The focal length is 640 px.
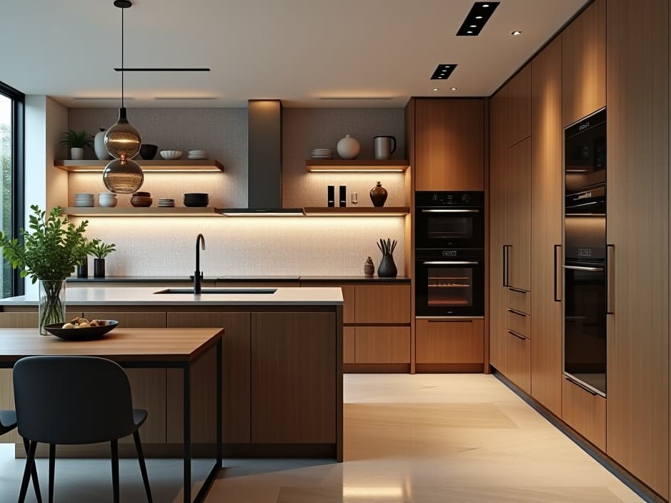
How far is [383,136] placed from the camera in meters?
6.26

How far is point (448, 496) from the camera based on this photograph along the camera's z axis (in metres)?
3.06

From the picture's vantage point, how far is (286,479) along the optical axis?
329 centimetres

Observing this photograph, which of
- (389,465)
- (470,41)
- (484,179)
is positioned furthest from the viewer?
(484,179)

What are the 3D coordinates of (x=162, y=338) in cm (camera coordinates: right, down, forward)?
(-81, 41, 299)

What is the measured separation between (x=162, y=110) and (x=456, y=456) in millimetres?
4528

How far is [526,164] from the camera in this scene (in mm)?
4801

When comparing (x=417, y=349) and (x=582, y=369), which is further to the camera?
(x=417, y=349)

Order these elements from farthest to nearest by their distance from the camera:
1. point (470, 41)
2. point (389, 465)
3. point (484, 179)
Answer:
point (484, 179)
point (470, 41)
point (389, 465)

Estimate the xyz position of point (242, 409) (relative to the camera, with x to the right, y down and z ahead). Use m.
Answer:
(-0.52, 0.88, 3.58)

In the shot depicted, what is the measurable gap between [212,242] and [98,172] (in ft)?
4.35

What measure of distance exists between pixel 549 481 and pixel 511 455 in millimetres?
431

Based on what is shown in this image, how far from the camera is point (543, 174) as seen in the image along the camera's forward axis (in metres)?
4.37

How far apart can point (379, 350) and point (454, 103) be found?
7.94 feet

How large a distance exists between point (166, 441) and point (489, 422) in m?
2.16

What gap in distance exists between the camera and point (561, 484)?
323cm

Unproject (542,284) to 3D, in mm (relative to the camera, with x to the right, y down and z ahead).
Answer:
(1413, 227, 4414)

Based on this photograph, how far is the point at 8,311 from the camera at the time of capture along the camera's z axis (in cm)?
365

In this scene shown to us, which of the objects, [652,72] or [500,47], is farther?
[500,47]

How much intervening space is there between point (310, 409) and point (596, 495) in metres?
1.50

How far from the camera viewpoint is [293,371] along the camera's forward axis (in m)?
3.60

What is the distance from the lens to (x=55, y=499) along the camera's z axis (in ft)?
9.77
